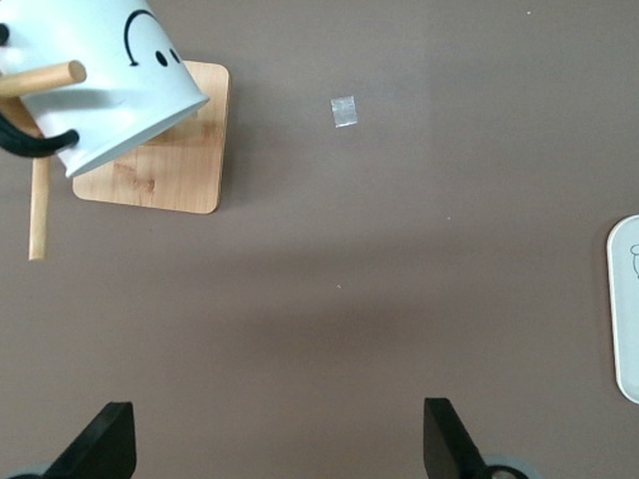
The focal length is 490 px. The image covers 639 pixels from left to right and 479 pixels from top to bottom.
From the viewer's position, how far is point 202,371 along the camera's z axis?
57.4 centimetres

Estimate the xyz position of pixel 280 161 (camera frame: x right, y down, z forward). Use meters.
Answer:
(-0.043, -0.085, 0.535)

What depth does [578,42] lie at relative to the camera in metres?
0.511

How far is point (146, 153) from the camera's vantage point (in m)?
0.529

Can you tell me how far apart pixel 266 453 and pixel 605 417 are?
1.303 ft

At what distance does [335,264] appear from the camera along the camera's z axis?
552 millimetres

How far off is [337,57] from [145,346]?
392mm

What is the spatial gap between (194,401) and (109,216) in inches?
9.31

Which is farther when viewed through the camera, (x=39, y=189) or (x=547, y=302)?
(x=547, y=302)

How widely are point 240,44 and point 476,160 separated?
0.282 m

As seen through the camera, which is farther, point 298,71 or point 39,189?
point 298,71

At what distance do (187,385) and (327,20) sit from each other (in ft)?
1.442

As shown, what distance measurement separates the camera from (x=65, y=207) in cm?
54.8

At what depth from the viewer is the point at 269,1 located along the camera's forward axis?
1.672 feet

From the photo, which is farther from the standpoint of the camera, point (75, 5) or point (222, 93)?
point (222, 93)

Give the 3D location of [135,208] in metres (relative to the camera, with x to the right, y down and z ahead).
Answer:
(-0.207, -0.035, 0.546)

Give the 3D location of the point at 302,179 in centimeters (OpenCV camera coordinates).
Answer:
(-1.9, -6.6, 53.8)

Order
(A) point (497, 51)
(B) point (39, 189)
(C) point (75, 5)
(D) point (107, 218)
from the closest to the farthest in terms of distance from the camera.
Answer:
1. (C) point (75, 5)
2. (B) point (39, 189)
3. (A) point (497, 51)
4. (D) point (107, 218)

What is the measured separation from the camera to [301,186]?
539 millimetres

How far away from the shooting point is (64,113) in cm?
24.2

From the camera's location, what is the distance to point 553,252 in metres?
0.546

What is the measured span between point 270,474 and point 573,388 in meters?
0.369

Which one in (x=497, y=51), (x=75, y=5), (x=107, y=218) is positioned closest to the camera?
(x=75, y=5)
